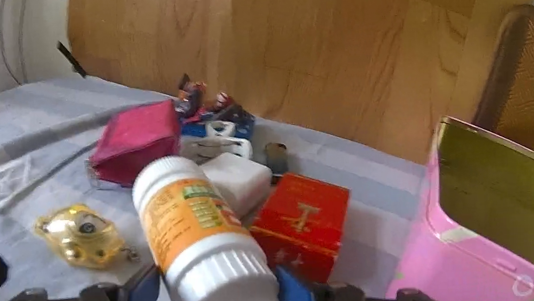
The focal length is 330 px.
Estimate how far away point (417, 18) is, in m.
0.313
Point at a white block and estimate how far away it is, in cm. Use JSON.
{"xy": [239, 180], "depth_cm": 23.6}
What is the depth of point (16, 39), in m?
0.600
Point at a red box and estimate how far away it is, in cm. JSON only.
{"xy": [301, 224], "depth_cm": 20.0}
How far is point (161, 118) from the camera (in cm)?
26.9
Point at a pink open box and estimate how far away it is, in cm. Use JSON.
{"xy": [478, 242], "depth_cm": 11.9}
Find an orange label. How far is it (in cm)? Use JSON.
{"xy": [199, 234], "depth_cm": 13.2}
